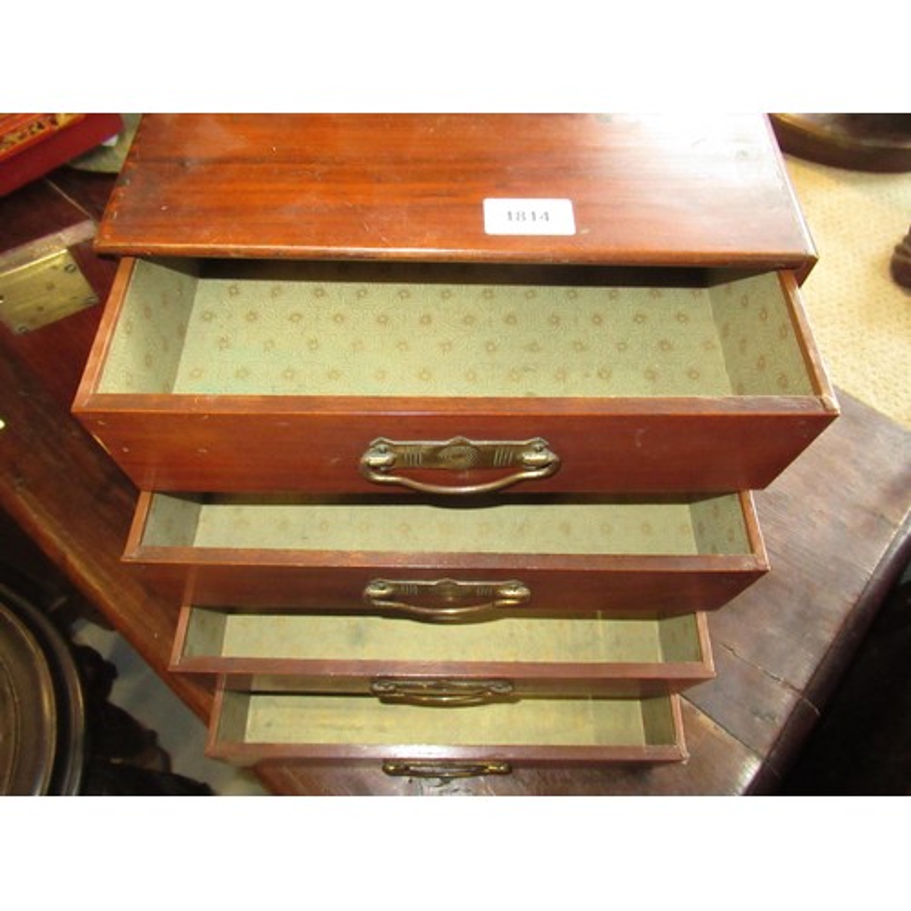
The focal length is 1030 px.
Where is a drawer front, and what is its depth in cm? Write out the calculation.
Position in the image: (452, 381)
Opposite edges: (86, 376), (829, 392)
Span in the image = sqrt((829 - 86)^2 + (392 - 376)^2) = 743 px
Real span: about 30.9 cm
Distance from the camera = focal length * real span / span in the image = 1030 * 30.9 / 743 = 42.8 cm
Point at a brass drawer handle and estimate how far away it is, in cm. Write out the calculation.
Position in the image: (458, 461)
Opposite edges: (361, 463), (558, 461)
Span in the image = sqrt((558 - 361)^2 + (463 - 461)^2) = 197 px
Real span: about 7.6 cm
Distance from the camera = focal length * real span / span in the image = 1030 * 7.6 / 197 = 39.7 cm
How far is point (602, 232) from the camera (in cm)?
38.8
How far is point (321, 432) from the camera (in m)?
0.385
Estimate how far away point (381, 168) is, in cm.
39.9
